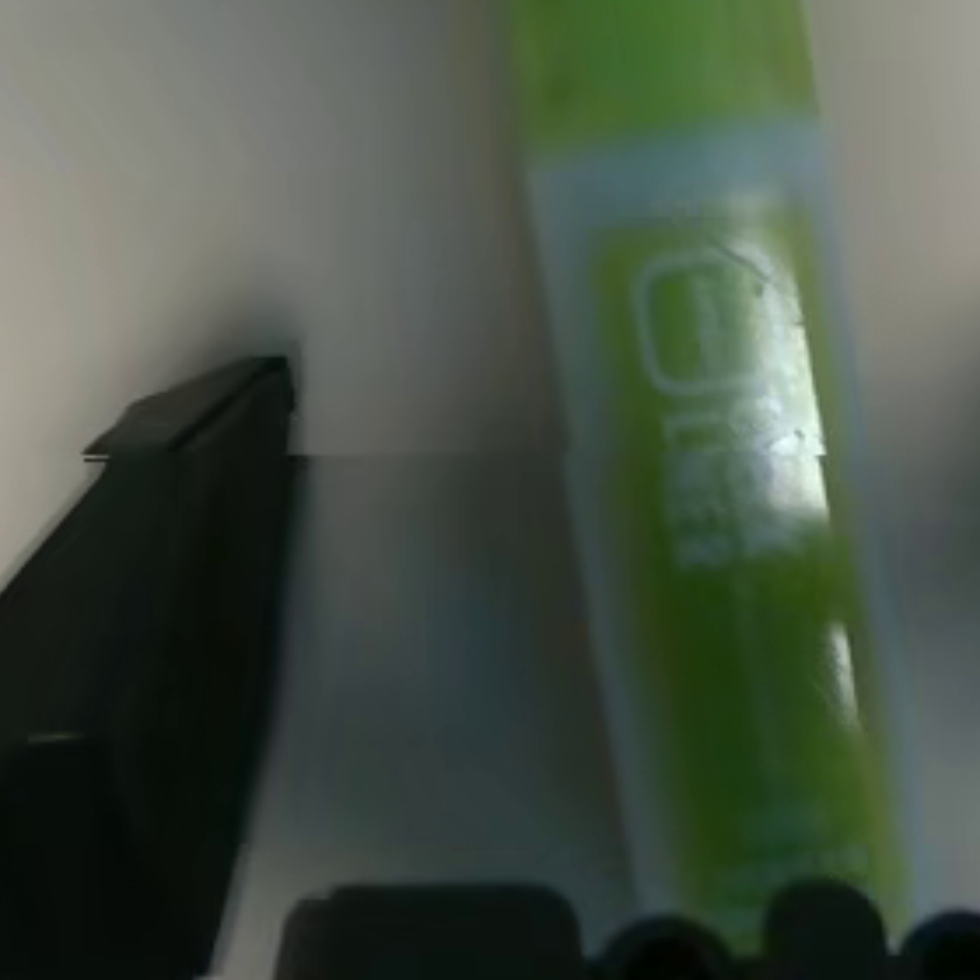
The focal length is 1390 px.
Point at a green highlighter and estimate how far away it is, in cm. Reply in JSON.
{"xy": [677, 180], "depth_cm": 11.1}
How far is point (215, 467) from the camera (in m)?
0.100
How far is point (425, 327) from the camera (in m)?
0.124
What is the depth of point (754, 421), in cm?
11.1
